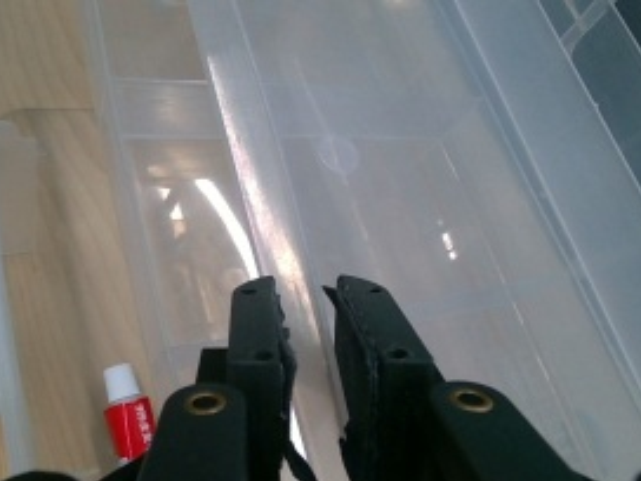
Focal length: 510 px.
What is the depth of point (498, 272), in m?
0.228
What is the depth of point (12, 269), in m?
0.259
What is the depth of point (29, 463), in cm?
14.5
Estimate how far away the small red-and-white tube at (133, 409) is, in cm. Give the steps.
Real span ≈ 2.0 cm
Edges: (107, 417), (150, 405)
Apparent span = √((150 − 107)² + (417 − 405)²) = 45 px
Depth = focal length × real span / apparent span = 510 × 2.0 / 45 = 22.7 cm
